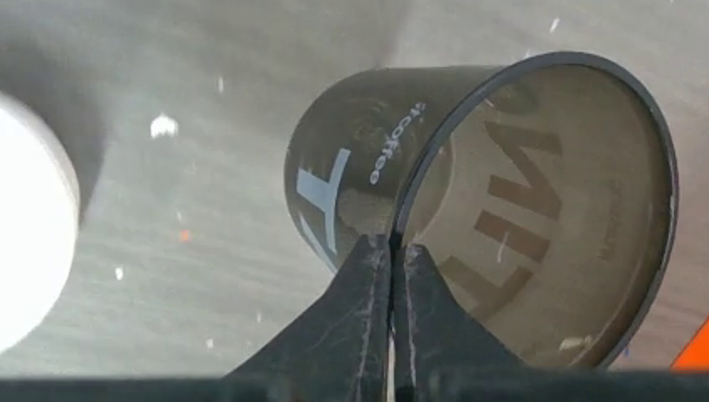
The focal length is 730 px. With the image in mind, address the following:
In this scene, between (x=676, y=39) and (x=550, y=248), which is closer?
(x=550, y=248)

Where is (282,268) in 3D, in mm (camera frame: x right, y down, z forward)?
(-30, 29, 317)

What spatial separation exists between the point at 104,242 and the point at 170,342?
0.052m

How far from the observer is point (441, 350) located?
0.088m

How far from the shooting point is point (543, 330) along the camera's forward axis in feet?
0.640

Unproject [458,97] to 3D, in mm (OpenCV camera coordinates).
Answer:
(22, -22, 152)

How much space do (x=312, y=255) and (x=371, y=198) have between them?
0.163m

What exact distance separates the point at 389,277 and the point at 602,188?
9.5cm

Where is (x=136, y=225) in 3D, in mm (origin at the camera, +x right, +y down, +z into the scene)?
(-86, 9, 296)

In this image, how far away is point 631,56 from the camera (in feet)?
1.067

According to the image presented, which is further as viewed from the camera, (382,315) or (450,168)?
(450,168)

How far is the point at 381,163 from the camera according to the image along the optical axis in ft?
0.523

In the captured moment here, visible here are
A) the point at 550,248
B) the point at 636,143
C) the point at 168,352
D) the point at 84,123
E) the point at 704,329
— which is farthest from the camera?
the point at 704,329

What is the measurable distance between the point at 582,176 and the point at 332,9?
0.438 feet

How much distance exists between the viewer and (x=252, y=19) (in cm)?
28.1

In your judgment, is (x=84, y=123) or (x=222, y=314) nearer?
(x=84, y=123)

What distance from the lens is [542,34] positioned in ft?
1.022

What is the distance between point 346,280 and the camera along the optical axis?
0.120 meters

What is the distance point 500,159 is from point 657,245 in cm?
5.5

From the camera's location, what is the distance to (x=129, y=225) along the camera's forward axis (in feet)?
0.968

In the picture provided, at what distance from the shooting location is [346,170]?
17.5 centimetres

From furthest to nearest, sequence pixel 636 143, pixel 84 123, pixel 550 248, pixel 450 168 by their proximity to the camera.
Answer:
pixel 84 123, pixel 450 168, pixel 550 248, pixel 636 143

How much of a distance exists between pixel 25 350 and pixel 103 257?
0.049m
